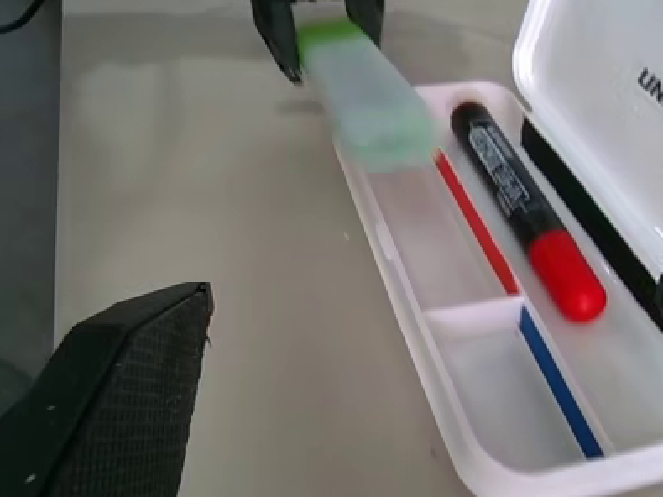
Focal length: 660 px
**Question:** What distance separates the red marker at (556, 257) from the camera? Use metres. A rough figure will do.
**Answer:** 0.24 m

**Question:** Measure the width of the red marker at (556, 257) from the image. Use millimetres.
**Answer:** 17 mm

